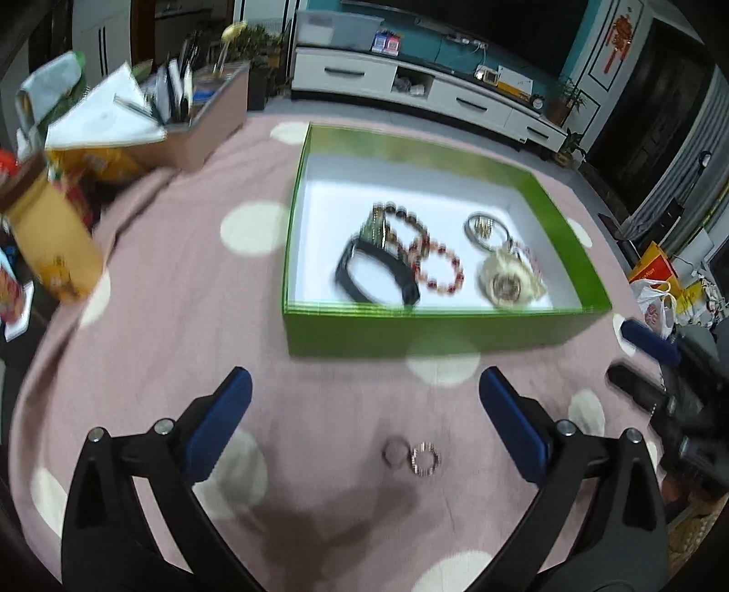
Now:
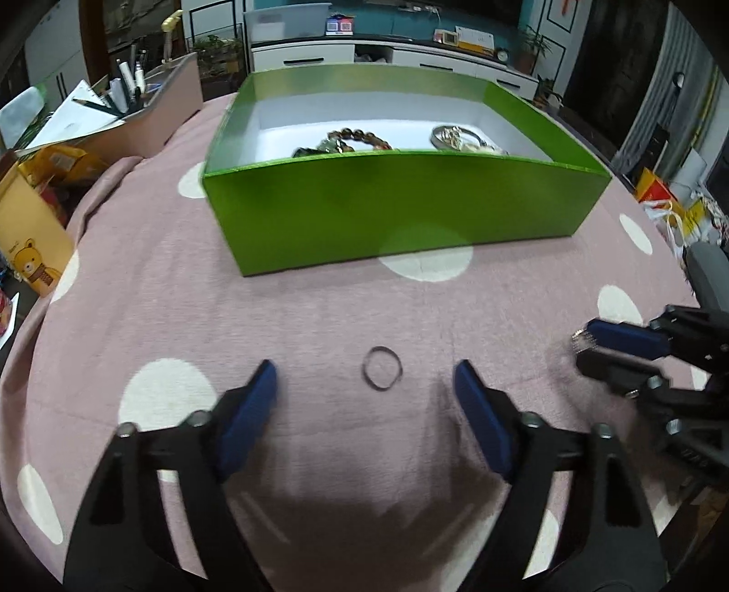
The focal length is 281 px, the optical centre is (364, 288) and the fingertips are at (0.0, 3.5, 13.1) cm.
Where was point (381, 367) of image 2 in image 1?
[396, 454]
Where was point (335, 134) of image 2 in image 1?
[380, 209]
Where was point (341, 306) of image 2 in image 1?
[371, 400]
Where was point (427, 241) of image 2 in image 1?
[446, 351]
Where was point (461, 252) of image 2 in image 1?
[470, 358]
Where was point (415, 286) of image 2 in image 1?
[430, 389]
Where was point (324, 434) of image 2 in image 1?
[348, 499]
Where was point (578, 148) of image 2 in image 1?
[591, 273]
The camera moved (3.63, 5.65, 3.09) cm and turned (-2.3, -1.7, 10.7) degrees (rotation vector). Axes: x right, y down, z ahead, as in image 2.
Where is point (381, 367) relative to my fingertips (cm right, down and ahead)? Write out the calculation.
Same point in image 1: (396, 454)
Lens distortion: too large to triangulate
Depth by eye ≈ 13.6 cm
Right of the camera = (x - centre x) × depth / focal length = (381 - 364) × 13.6 / 281 = 0.8 cm
Down from the camera = (y - centre y) × depth / focal length = (367 - 288) × 13.6 / 281 = 3.8 cm
Offset = (right, down, depth) - fingertips = (0.8, 3.8, 13.6) - (0.0, 3.5, 13.1) = (0.8, 0.3, 0.5) cm
Would the fingertips close on that exact spot? yes
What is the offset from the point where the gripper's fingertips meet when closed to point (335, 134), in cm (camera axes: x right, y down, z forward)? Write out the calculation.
Same point in image 1: (380, 209)
Lens distortion: too large to triangulate
Depth by eye ≈ 24.6 cm
Right of the camera ≈ -2.8 cm
Down from the camera ≈ -15.3 cm
Offset = (right, down, depth) - fingertips = (-2.8, -15.3, 24.6) - (0.0, 3.5, 13.1) = (-2.8, -18.8, 11.5) cm
Would the fingertips close on that exact spot? no
